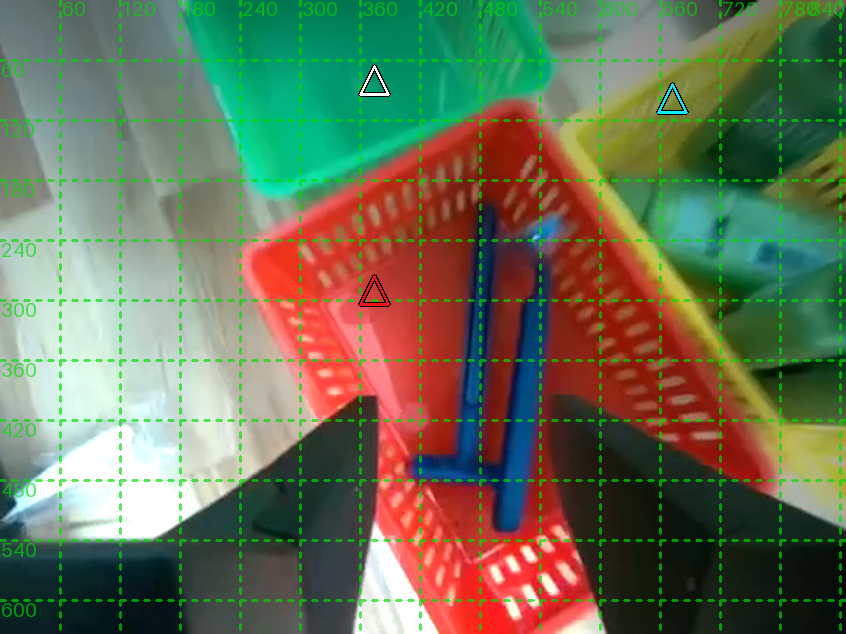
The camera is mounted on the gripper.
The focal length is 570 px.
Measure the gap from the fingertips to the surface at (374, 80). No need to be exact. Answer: ~8 in
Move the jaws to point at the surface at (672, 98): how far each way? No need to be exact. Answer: right by 3 in and up by 2 in
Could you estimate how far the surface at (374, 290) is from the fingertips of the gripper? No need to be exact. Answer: ~5 in
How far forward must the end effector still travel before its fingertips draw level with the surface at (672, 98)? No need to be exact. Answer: ~5 in
